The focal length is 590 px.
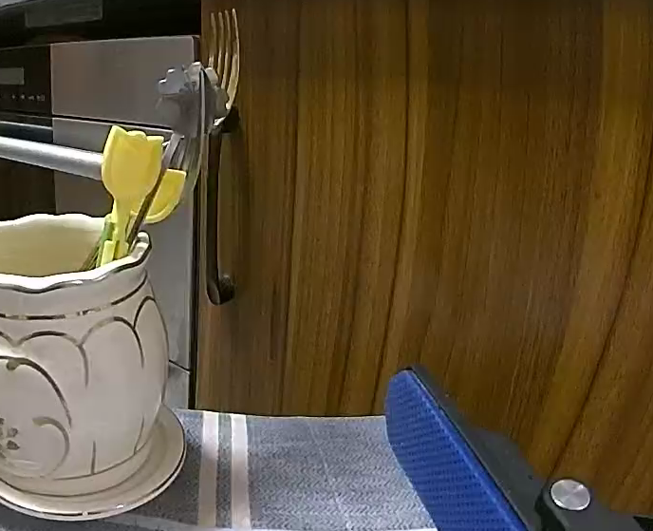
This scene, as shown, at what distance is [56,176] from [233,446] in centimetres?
38.9

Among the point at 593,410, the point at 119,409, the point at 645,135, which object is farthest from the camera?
the point at 593,410

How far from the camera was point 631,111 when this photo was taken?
275 millimetres

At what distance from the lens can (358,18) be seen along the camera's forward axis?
0.34m

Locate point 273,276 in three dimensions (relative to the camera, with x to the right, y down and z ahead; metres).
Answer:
(-0.039, 0.008, 0.430)

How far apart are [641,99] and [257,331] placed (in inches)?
12.46

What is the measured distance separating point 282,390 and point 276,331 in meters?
0.05

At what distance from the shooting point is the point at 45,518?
19.5 cm

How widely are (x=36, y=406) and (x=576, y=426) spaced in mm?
301

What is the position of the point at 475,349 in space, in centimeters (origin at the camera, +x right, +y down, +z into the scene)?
(9.6, 5.2, 35.8)

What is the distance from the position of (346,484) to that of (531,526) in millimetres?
204

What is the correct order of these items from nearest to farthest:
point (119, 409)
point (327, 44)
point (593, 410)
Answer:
point (119, 409), point (593, 410), point (327, 44)

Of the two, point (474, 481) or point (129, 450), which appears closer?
point (474, 481)

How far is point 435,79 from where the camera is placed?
1.080ft

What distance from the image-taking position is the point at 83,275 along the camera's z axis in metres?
0.18

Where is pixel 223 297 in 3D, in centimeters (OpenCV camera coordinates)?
(-8.0, 2.5, 45.1)

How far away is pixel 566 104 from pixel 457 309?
13.8cm

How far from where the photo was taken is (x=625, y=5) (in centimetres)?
25.9

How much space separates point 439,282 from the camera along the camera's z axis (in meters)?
0.36

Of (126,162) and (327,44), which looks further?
(327,44)

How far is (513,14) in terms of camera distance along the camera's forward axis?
11.56 inches

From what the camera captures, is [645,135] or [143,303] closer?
[143,303]

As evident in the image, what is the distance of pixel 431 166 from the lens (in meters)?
0.34
